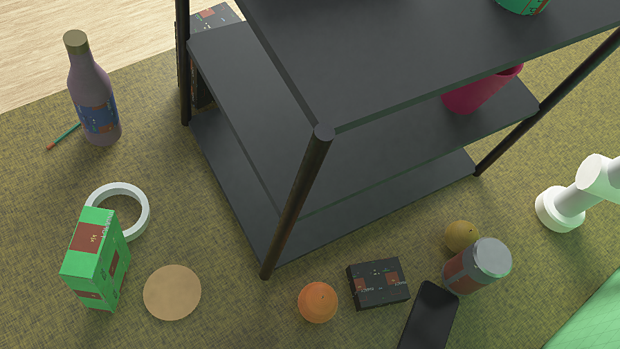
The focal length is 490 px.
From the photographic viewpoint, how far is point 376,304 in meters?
0.773

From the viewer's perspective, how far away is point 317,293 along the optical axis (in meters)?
0.733

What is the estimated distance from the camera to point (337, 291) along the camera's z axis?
0.798 metres

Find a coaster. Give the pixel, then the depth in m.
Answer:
(171,292), 0.742 m

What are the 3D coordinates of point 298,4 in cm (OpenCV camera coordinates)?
(-1.1, -16.8, 48.3)

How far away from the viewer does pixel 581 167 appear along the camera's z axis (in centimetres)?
86.0

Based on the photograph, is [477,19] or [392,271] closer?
[477,19]

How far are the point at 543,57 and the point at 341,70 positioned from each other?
35.94 inches

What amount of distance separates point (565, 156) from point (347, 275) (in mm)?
571

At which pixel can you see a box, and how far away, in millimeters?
(377, 283), 790 millimeters

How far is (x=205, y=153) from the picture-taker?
2.796 ft

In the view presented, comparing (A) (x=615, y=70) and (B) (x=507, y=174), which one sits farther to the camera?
(A) (x=615, y=70)

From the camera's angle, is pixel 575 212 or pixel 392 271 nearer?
pixel 392 271

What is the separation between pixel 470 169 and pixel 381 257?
26.5 centimetres

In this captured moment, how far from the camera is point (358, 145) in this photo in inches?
26.45

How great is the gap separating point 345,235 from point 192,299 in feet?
0.907

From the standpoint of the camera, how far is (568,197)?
0.892m

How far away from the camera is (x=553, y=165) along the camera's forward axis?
102.0 centimetres

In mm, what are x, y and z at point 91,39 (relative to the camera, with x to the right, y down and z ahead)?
(-838, -516, 1870)
